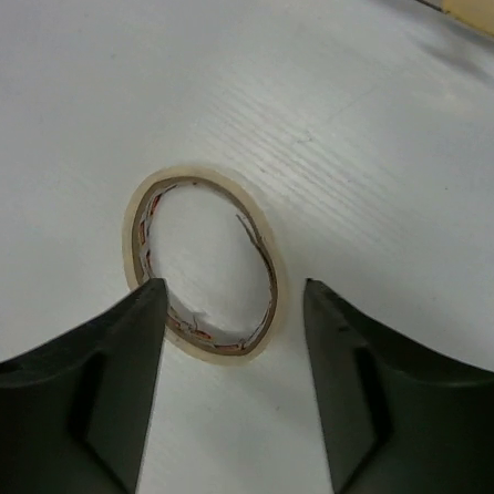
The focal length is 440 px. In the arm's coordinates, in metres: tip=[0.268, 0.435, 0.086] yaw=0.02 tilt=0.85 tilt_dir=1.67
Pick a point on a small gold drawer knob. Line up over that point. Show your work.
Small gold drawer knob: at (492, 1)
Spot straight below the gripper: (249, 264)
Offset right in the picture ~ 0.102 m
Offset up in the picture ~ 0.111 m
Picture right, in the arm's axes = (cos(yaw), sin(yaw)) = (cos(0.02), sin(0.02)) = (1.000, 0.020)
Picture up, in the arm's axes = (-sin(yaw), cos(yaw)) = (-0.020, 1.000)
Move = offset right * picture right + offset up * picture up = 0.102 * (1.000, 0.020) + 0.111 * (-0.020, 1.000) = (0.100, 0.113) m
Goal = tip + move = (0.268, 0.435) + (0.100, 0.113) = (0.368, 0.548) m
Distance to move = sqrt(0.100**2 + 0.113**2) = 0.151 m
Lined up before the move (within 0.02 m)? 0.151 >= 0.02, so no
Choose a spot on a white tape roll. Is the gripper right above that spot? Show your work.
White tape roll: at (188, 332)
Spot straight below the gripper: (249, 264)
Offset right in the picture ~ -0.031 m
Offset up in the picture ~ -0.034 m
Picture right, in the arm's axes = (cos(yaw), sin(yaw)) = (cos(0.02), sin(0.02)) = (1.000, 0.020)
Picture up, in the arm's axes = (-sin(yaw), cos(yaw)) = (-0.020, 1.000)
Move = offset right * picture right + offset up * picture up = -0.031 * (1.000, 0.020) + (-0.034) * (-0.020, 1.000) = (-0.030, -0.035) m
Goal = tip + move = (0.268, 0.435) + (-0.030, -0.035) = (0.238, 0.400) m
Distance to move = sqrt((-0.030)**2 + (-0.035)**2) = 0.046 m
Lined up (within 0.02 m)? 0.046 >= 0.02, so no
